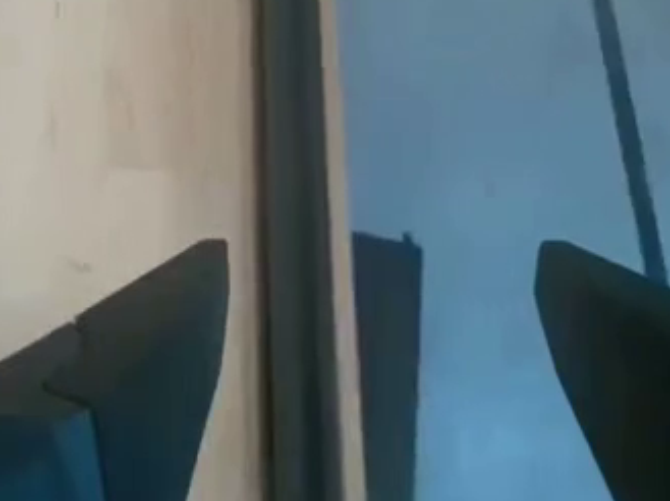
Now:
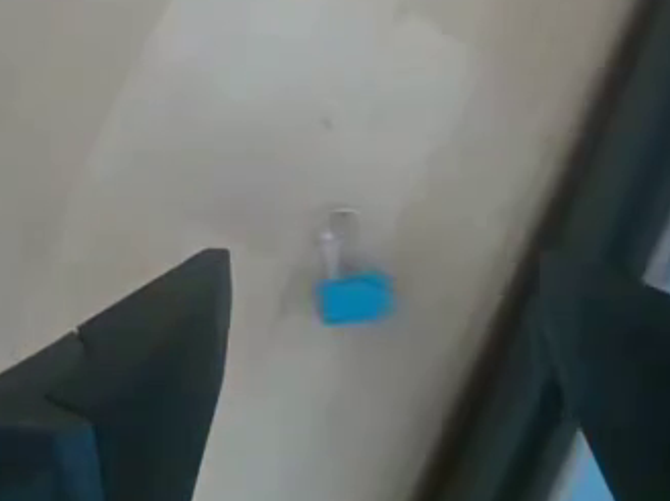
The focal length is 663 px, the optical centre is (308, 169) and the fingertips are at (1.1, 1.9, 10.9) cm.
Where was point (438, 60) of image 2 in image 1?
[145, 191]
